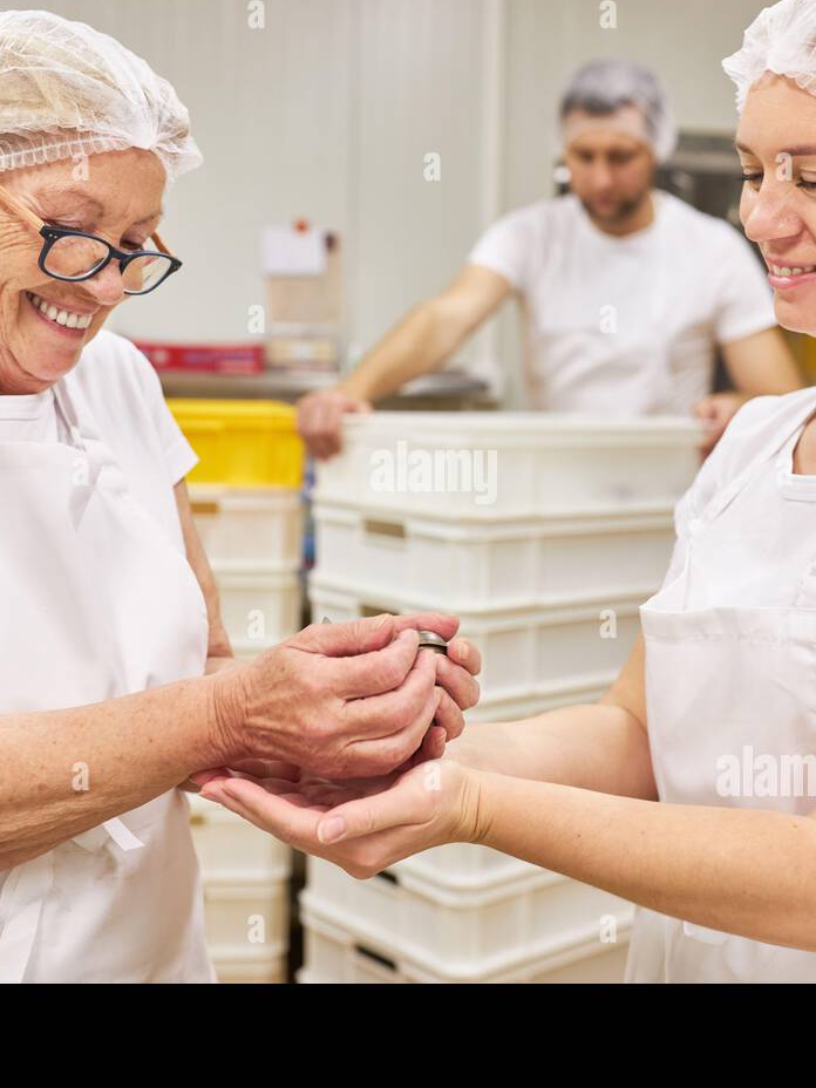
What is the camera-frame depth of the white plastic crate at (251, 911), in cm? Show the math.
Opposite edges: (203, 915), (290, 915)
True span parallel to the image plane: about 16.1 cm
Apparent span = 290 - 203 = 87 px
Focal length: about 1230 px
Depth = focal length * true span / apparent span = 1230 * 16.1 / 87 = 227.6 cm
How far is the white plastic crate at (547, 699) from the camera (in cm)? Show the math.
Opposite edges: (467, 715), (605, 691)
True span parallel to the image plane: about 22.3 cm
Apparent span = sqrt((605 - 467)^2 + (715 - 691)^2) = 140 px
Depth = focal length * true span / apparent span = 1230 * 22.3 / 140 = 195.9 cm
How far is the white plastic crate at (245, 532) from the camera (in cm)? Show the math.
Opposite edges: (195, 527), (303, 527)
True span parallel to the image plane: about 19.4 cm
Apparent span = 303 - 195 = 108 px
Depth = focal length * true span / apparent span = 1230 * 19.4 / 108 = 220.9 cm
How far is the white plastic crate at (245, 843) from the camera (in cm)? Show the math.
Opposite edges: (195, 851), (291, 852)
True span parallel to the image plane: about 18.0 cm
Apparent span = sqrt((291 - 195)^2 + (852 - 851)^2) = 96 px
Depth = focal length * true span / apparent span = 1230 * 18.0 / 96 = 230.6 cm
